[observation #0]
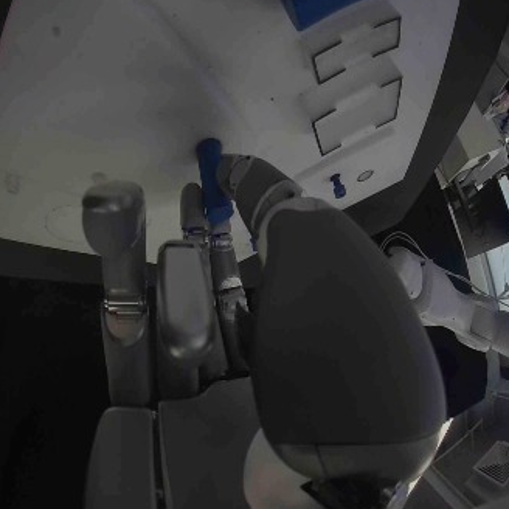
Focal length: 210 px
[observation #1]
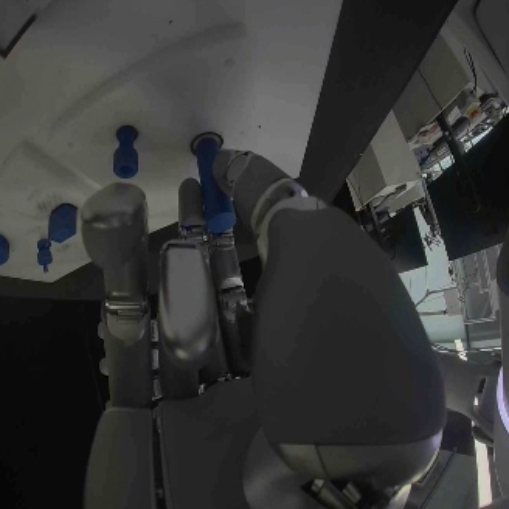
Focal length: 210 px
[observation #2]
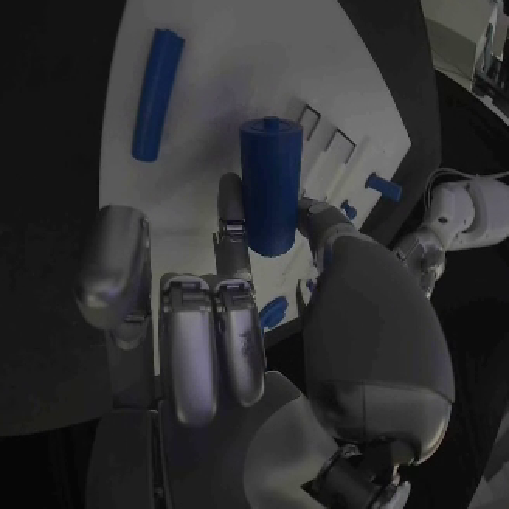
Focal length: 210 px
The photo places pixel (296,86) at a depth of one hundred twenty-six millimetres.
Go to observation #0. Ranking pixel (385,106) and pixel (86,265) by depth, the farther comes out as pixel (86,265).
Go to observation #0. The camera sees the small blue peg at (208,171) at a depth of one hundred sixteen millimetres.
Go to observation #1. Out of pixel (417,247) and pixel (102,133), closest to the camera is pixel (102,133).
